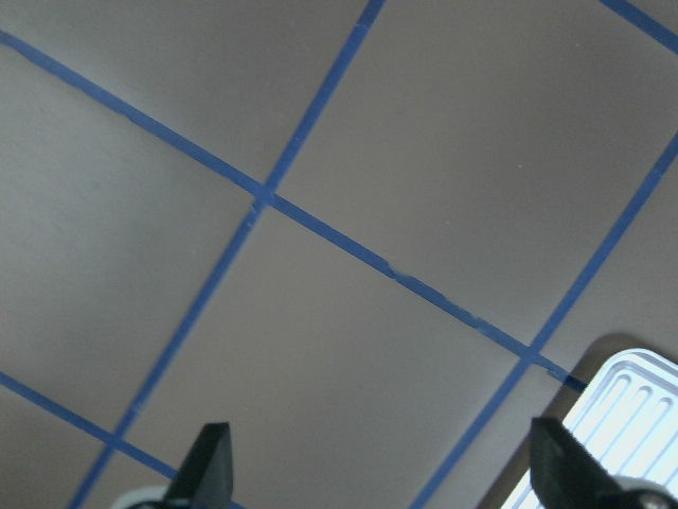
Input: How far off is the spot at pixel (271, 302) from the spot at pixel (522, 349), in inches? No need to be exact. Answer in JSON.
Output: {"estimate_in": 8}
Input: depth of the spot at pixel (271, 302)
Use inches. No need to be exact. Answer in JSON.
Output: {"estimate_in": 15}
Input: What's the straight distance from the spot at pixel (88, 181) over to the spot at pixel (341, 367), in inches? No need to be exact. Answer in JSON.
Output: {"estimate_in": 10}
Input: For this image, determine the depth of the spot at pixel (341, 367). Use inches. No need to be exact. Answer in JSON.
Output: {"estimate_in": 16}
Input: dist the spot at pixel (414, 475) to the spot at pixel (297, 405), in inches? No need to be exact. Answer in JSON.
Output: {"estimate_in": 5}
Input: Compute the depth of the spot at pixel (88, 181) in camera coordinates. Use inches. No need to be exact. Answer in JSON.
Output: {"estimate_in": 15}
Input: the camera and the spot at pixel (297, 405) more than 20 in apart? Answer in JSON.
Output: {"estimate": false}
